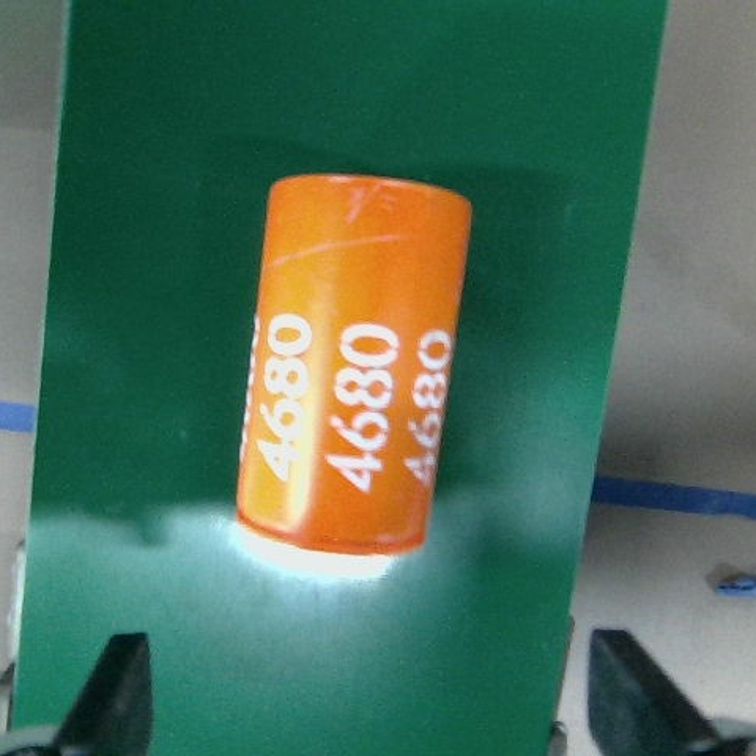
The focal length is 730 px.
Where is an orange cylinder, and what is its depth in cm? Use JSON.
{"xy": [363, 251], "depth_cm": 15.2}
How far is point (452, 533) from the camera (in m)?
0.197
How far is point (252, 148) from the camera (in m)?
0.183
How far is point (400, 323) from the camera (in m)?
0.155
